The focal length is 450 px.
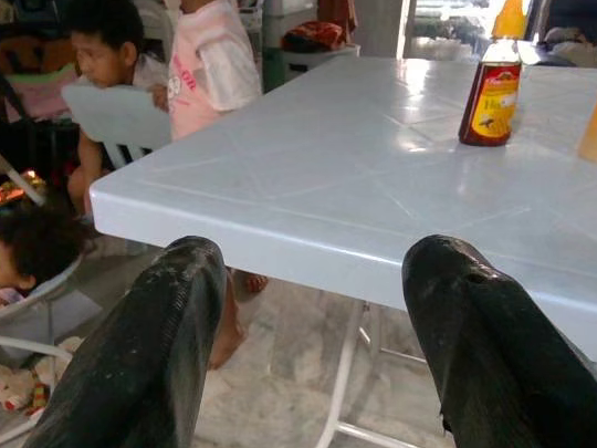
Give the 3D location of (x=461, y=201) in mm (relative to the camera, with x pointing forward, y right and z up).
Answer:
(375, 135, 18)

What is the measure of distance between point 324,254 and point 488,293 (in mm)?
238

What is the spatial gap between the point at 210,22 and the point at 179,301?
89.1cm

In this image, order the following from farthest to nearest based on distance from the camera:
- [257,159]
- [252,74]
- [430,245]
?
[252,74]
[257,159]
[430,245]

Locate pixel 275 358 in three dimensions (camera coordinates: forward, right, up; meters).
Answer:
(1.124, -0.057, -0.340)

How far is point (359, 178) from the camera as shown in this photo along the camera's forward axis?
0.416 meters

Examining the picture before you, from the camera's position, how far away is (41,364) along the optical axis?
40.40 inches

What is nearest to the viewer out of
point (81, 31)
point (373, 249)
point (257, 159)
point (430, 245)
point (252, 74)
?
point (430, 245)

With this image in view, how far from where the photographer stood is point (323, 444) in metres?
0.809

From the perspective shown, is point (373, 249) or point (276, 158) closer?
point (373, 249)

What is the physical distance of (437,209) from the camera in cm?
36.2

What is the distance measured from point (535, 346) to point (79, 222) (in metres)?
1.099

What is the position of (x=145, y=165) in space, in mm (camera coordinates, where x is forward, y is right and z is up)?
(450, -153, 59)

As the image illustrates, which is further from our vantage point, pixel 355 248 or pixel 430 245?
pixel 355 248

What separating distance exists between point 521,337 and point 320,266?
25.2 cm

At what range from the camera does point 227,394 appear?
1.032 m

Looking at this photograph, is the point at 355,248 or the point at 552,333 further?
the point at 355,248

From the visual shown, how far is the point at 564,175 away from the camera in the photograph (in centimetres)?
42.8

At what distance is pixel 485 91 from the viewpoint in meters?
0.465

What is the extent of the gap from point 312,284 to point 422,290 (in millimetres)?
236

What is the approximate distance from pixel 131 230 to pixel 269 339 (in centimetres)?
85.7

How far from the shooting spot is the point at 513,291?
0.238 feet

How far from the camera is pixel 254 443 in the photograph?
36.54 inches
